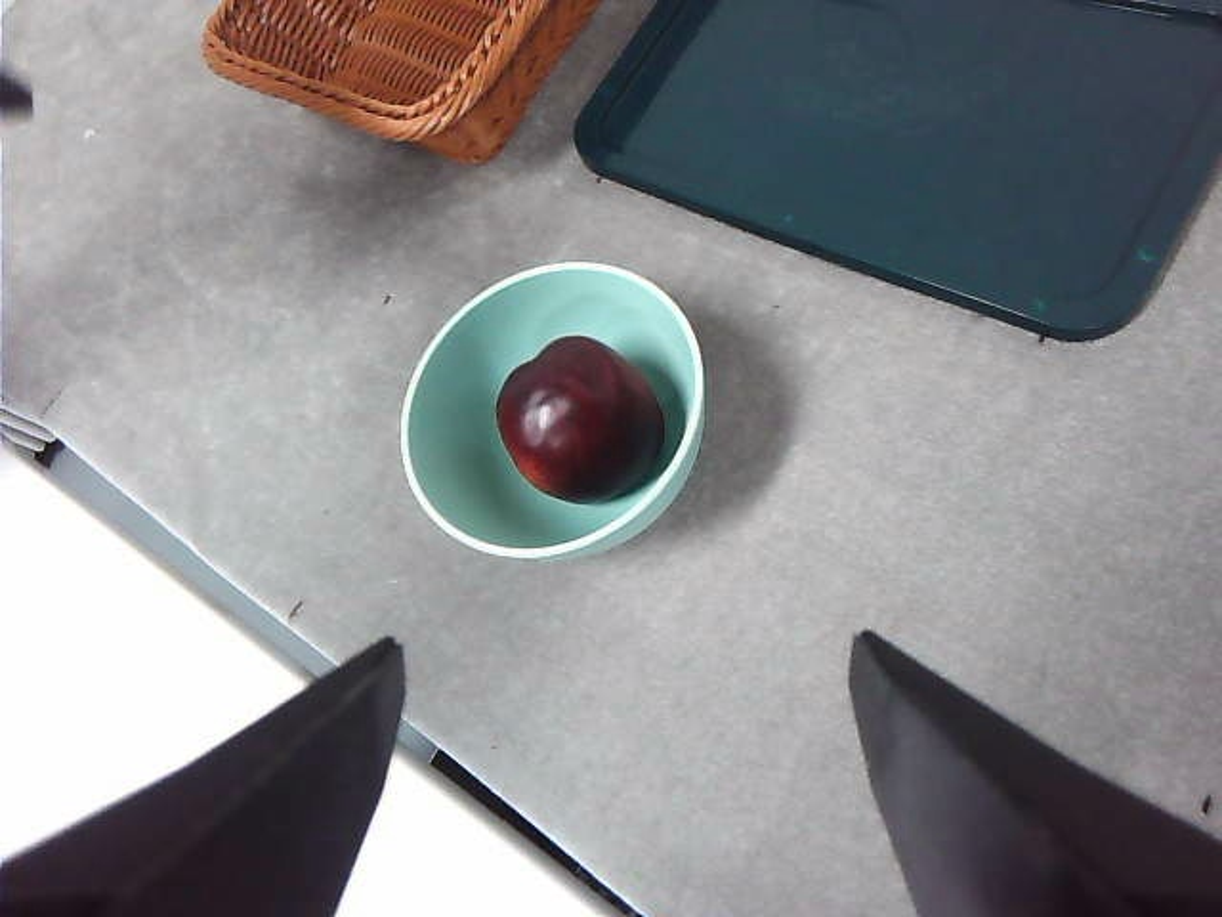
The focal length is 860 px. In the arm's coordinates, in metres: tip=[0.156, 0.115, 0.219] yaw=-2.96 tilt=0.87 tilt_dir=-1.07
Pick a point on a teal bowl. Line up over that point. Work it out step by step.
Teal bowl: at (464, 478)
Going straight down, the gripper lands at: (826, 785)
Gap right in the image ≈ -0.122 m
Gap up in the image ≈ 0.109 m
Image right, in the arm's axes = (cos(yaw), sin(yaw)) = (cos(-2.96), sin(-2.96)) = (-0.984, -0.181)
Image up, in the arm's axes = (-sin(yaw), cos(yaw)) = (0.181, -0.984)
Move = gap right · image right + gap up · image up = -0.122 · (-0.984, -0.181) + 0.109 · (0.181, -0.984) = (0.140, -0.085) m
Goal = tip + move = (0.156, 0.115) + (0.140, -0.085) = (0.296, 0.030) m
Distance to move = √(0.140² + (-0.085)²) = 0.164 m
Lined up before the move (within 0.02 m)? 0.164 ≥ 0.02, so no
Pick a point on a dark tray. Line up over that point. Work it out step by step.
Dark tray: at (1007, 157)
Going straight down, the gripper lands at: (826, 785)
Gap right in the image ≈ 0.096 m
Gap up in the image ≈ 0.239 m
Image right, in the arm's axes = (cos(yaw), sin(yaw)) = (cos(-2.96), sin(-2.96)) = (-0.984, -0.181)
Image up, in the arm's axes = (-sin(yaw), cos(yaw)) = (0.181, -0.984)
Move = gap right · image right + gap up · image up = 0.096 · (-0.984, -0.181) + 0.239 · (0.181, -0.984) = (-0.051, -0.253) m
Goal = tip + move = (0.156, 0.115) + (-0.051, -0.253) = (0.105, -0.138) m
Distance to move = √((-0.051)² + (-0.253)²) = 0.258 m
Lined up before the move (within 0.02 m)? 0.258 ≥ 0.02, so no
